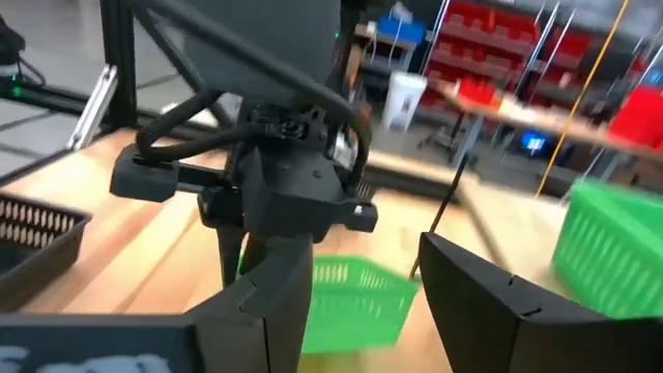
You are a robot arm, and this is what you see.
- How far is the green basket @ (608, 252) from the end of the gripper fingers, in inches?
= 6.4
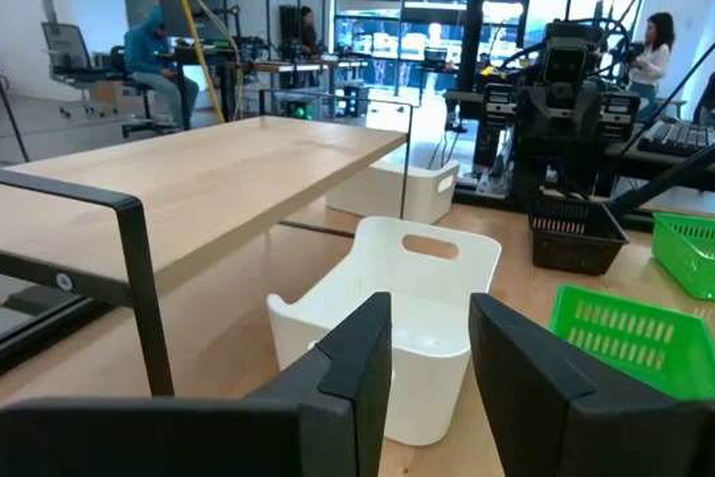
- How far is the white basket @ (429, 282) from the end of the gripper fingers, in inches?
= 13.0
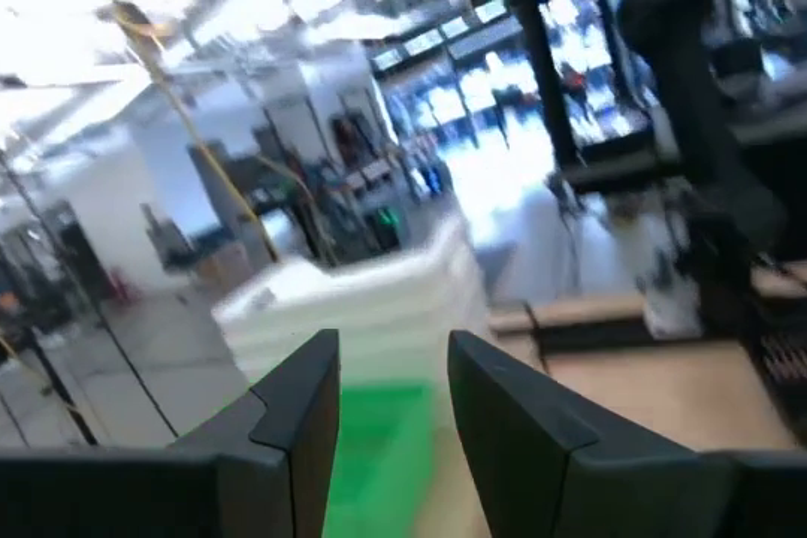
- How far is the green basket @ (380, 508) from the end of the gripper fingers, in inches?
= 6.3
